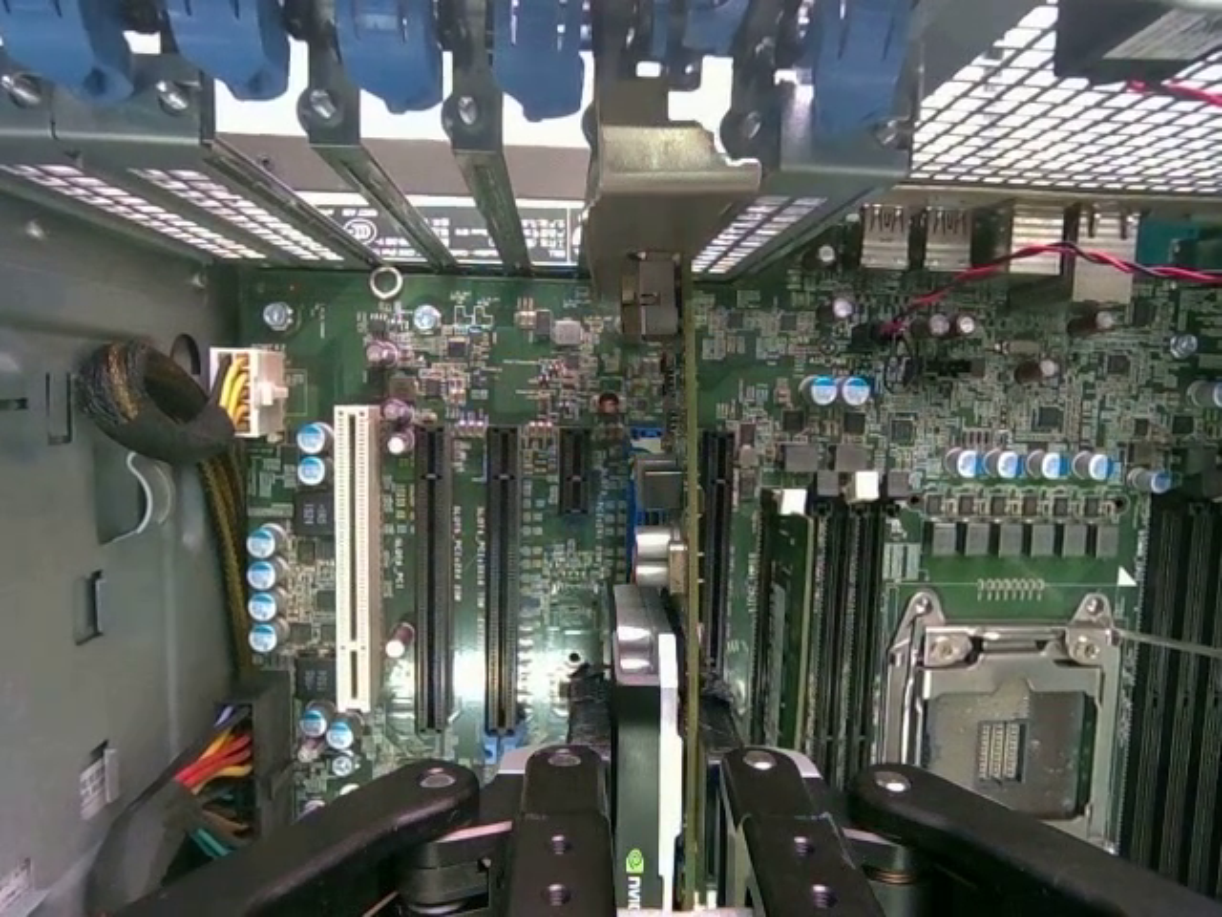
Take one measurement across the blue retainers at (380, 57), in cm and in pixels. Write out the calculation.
Actual size: about 1.2 cm
Edges: (342, 57), (442, 57)
Size in pixels = 442 - 342 = 100 px
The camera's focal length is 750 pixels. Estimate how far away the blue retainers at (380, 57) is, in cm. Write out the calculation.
Distance = focal length * actual size / size in pixels = 750 * 1.2 / 100 = 9.0 cm
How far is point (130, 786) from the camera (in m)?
0.17
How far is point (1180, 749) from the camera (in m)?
0.24
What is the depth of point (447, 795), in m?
0.09
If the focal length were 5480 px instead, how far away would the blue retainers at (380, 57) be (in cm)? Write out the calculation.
Distance = focal length * actual size / size in pixels = 5480 * 1.2 / 100 = 65.8 cm
